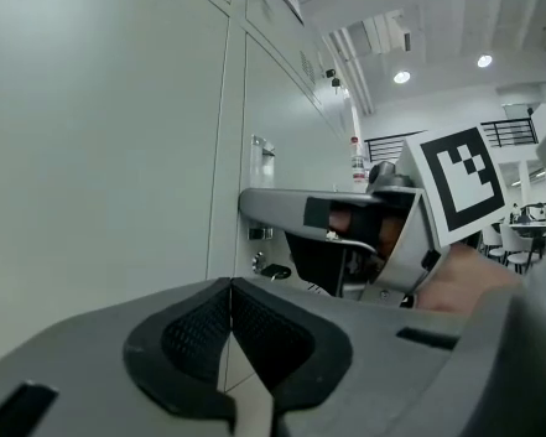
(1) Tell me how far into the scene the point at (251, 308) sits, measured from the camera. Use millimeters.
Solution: Approx. 90 millimeters.
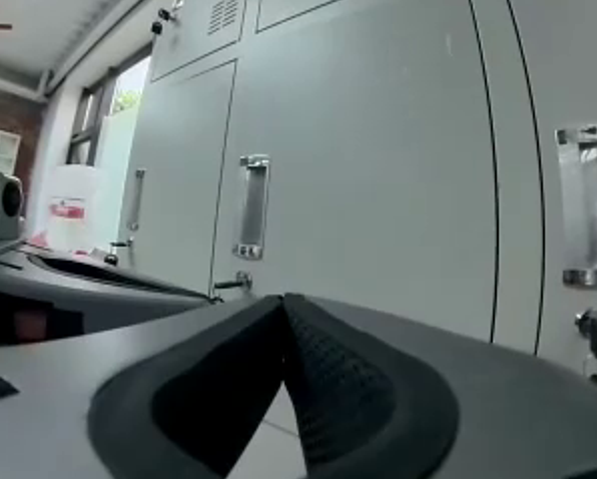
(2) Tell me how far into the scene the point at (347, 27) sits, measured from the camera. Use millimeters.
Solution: Approx. 252 millimeters.
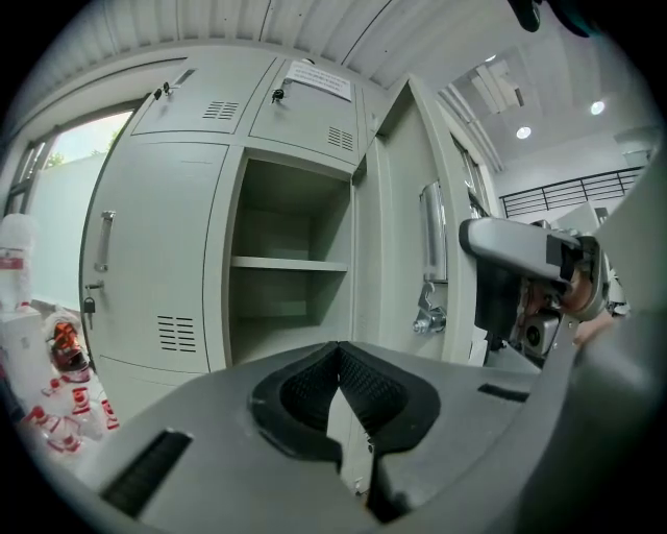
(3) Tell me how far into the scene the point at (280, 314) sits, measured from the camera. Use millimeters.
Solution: Approx. 635 millimeters.
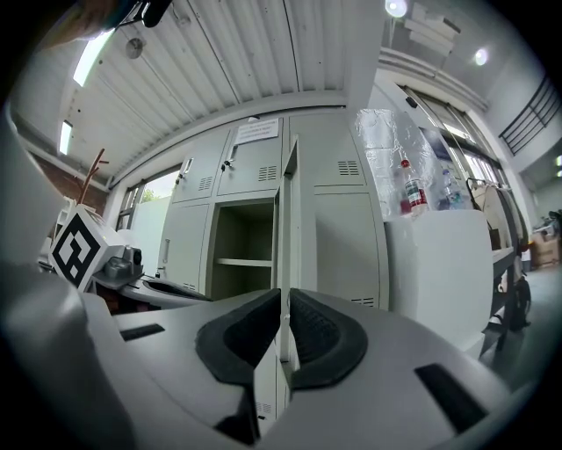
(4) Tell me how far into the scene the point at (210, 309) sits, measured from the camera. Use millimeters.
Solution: Approx. 64 millimeters.
